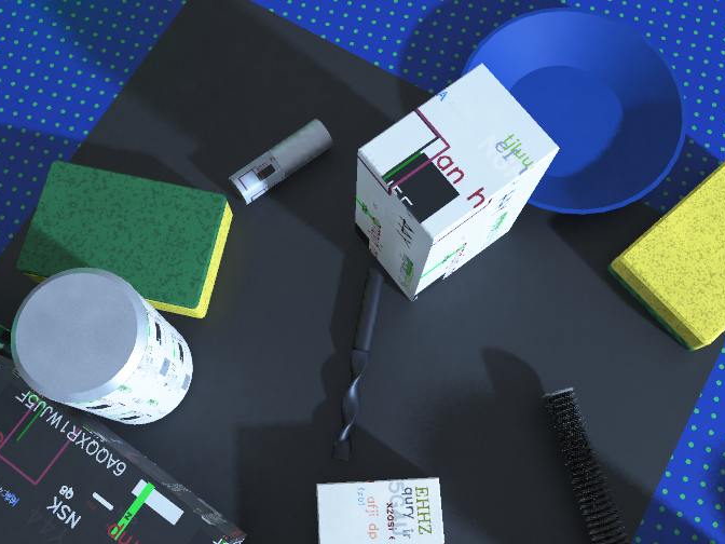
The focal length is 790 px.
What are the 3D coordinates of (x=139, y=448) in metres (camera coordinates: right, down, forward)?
(-0.135, 0.107, 0.472)

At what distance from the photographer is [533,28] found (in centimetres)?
53.5

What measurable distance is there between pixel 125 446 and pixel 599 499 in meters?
0.272

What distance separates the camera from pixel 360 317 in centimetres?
48.7

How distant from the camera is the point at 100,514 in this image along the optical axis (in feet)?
1.319

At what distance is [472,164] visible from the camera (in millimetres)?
389

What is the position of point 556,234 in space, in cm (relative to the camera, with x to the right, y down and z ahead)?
(12.5, -2.4, 51.5)

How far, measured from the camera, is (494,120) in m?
0.396

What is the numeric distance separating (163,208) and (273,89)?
0.122 metres

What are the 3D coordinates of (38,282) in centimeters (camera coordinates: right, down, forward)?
(-20.6, 0.6, 49.3)

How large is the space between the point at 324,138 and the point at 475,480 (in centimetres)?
23.3

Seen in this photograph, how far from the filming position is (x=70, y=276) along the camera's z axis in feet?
1.228

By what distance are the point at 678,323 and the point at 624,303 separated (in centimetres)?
3.5

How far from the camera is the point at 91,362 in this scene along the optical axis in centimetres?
36.3

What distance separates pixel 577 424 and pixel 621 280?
0.101 metres

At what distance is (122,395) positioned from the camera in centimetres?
38.0

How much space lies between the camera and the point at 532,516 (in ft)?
1.530
